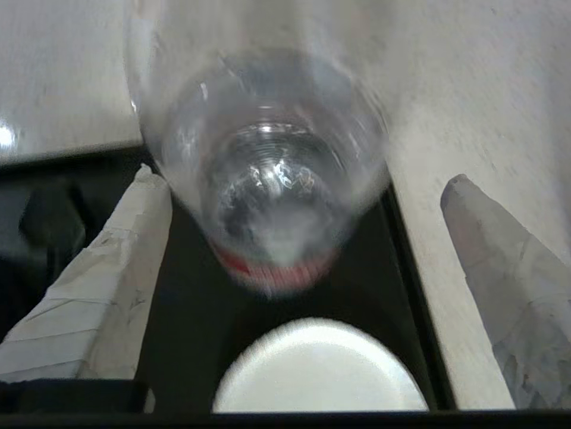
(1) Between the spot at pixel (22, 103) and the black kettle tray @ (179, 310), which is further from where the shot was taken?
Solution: the spot at pixel (22, 103)
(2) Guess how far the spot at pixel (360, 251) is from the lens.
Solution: 21.1 cm
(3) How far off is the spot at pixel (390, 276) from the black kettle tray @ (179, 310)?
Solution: 11.2 cm
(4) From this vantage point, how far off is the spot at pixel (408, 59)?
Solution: 25.3 cm
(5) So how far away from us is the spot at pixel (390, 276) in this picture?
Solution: 20.6 cm
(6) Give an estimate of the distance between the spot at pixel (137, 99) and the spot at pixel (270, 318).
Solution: 16.3 cm
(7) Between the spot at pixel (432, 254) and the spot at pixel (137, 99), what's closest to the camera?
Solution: the spot at pixel (432, 254)
